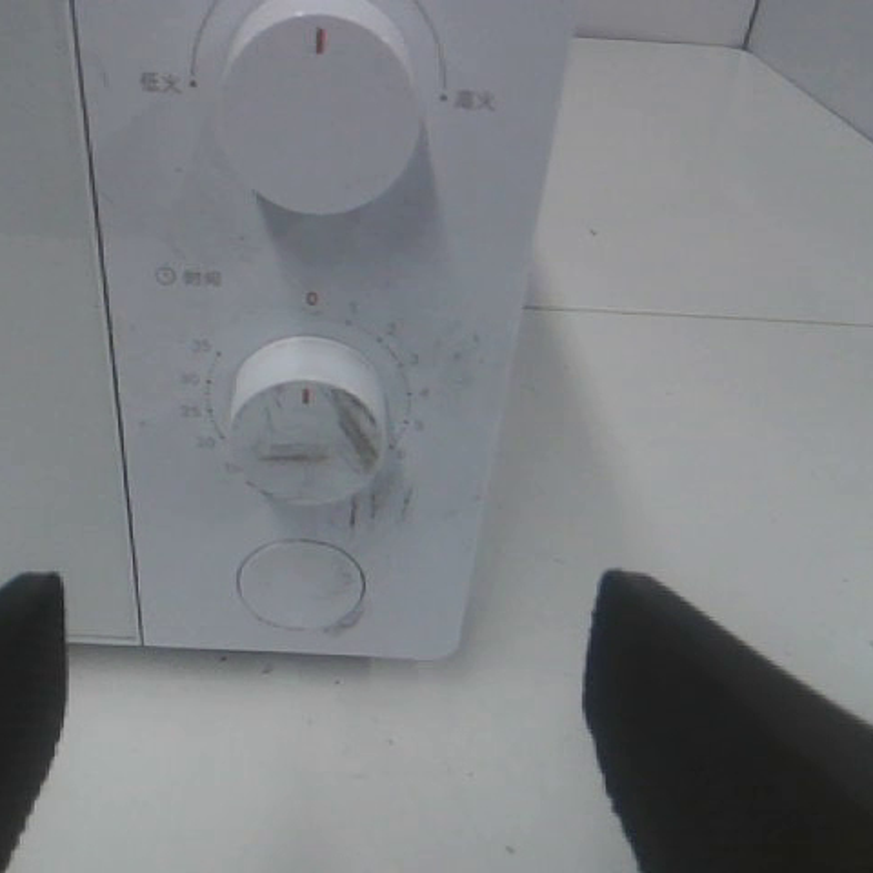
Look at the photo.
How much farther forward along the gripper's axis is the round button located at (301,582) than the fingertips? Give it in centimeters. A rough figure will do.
12 cm
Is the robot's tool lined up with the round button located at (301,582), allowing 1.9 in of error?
No
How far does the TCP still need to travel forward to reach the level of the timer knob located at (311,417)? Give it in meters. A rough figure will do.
0.09 m
